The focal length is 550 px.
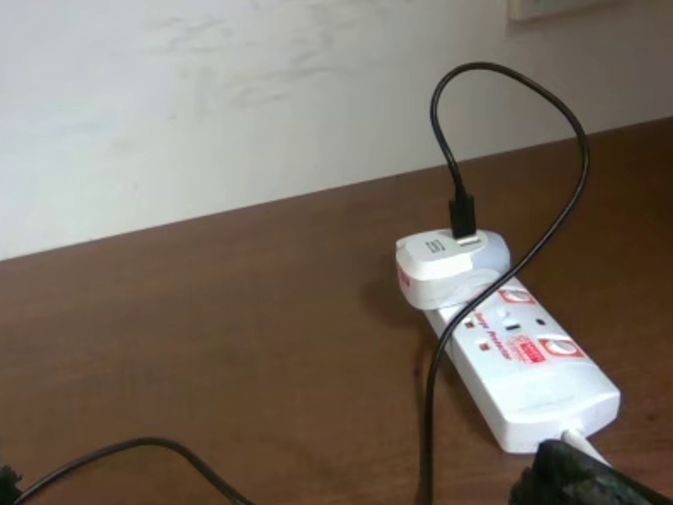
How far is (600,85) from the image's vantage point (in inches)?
25.47

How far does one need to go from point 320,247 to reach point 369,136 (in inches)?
6.38

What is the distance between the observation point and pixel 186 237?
57.5 cm

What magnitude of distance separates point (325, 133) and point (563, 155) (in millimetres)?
261

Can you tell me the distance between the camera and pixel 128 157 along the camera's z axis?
1.856 feet

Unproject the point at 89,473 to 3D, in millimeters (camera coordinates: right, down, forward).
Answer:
(-147, 132, 311)

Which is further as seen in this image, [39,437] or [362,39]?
[362,39]

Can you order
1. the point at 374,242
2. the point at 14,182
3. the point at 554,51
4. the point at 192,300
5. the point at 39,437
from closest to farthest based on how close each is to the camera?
1. the point at 39,437
2. the point at 192,300
3. the point at 374,242
4. the point at 14,182
5. the point at 554,51

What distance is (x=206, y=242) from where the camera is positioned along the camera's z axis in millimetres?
558

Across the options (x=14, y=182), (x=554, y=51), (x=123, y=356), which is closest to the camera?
(x=123, y=356)

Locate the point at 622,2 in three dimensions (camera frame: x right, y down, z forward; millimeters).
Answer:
(292, -257, 607)

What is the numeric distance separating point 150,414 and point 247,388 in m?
0.066

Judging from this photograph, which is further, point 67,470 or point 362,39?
point 362,39

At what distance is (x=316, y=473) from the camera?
298mm

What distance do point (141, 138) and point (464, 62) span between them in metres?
0.348

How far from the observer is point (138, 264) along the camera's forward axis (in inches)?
21.04

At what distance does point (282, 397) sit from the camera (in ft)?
1.154

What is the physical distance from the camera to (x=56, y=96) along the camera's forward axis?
1.713ft

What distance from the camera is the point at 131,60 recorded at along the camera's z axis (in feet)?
1.721

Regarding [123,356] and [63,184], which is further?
[63,184]

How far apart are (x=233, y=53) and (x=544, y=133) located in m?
0.362

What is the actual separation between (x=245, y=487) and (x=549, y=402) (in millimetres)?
165

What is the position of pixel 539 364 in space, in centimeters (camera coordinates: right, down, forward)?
(11.0, 6.2, 31.6)
